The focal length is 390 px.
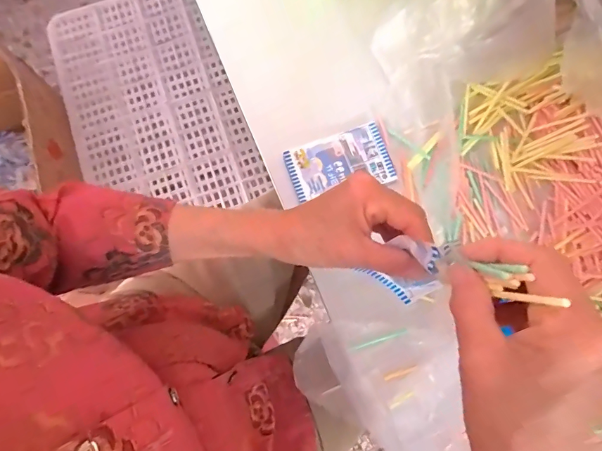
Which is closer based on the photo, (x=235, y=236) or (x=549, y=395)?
(x=549, y=395)

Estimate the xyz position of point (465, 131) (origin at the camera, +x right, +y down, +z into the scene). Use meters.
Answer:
(0.176, -0.101, 0.420)

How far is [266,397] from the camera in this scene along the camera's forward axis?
429mm

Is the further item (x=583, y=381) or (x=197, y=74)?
(x=197, y=74)

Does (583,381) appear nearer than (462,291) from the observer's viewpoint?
Yes

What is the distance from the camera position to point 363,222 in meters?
0.274

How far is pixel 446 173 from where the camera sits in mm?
415

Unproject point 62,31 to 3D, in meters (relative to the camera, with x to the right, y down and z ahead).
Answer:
(-0.510, -0.414, 0.840)

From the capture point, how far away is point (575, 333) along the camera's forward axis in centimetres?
17.0

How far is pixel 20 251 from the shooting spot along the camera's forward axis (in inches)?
11.24

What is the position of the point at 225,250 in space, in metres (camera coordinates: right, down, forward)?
(-0.060, 0.020, 0.311)

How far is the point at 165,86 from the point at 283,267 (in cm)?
50.3

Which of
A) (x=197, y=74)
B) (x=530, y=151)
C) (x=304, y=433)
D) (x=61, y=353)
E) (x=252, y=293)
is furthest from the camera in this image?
(x=197, y=74)

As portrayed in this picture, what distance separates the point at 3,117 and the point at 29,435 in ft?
3.123

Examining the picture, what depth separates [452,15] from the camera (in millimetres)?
327

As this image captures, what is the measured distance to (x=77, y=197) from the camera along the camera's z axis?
1.058 feet

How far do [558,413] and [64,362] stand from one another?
0.274 metres

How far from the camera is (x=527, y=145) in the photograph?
0.413m

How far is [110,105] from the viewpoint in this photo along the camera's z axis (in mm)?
821

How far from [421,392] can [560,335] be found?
0.722 ft

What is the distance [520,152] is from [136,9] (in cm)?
82.6

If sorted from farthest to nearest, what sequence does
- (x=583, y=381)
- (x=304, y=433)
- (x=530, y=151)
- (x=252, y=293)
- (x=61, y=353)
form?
(x=252, y=293) → (x=304, y=433) → (x=530, y=151) → (x=61, y=353) → (x=583, y=381)

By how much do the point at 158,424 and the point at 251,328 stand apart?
253 millimetres
